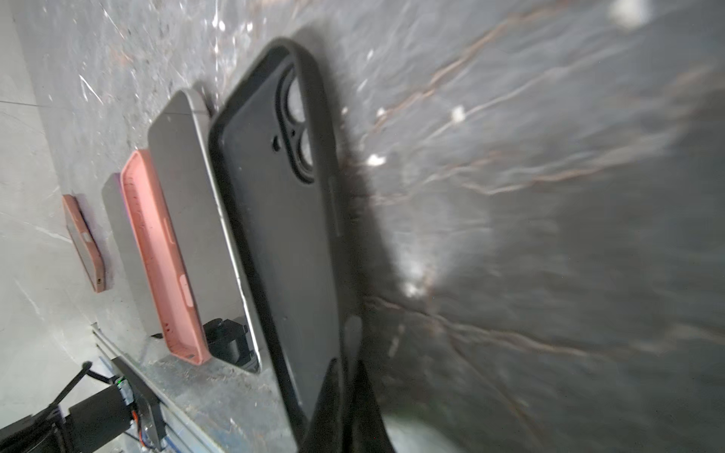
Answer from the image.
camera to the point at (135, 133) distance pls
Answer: Roughly 201 millimetres from the viewpoint.
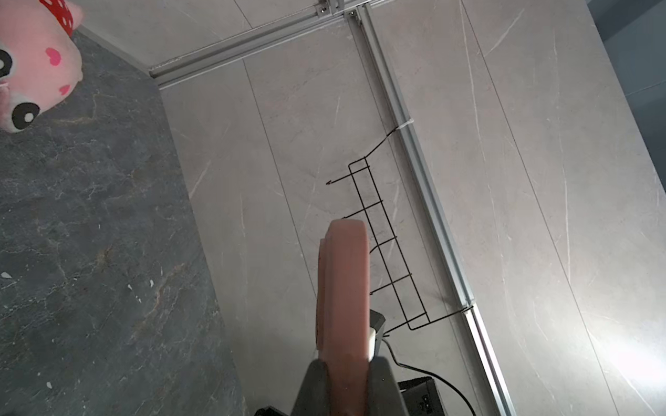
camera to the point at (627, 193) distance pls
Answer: Roughly 698 millimetres from the viewpoint.
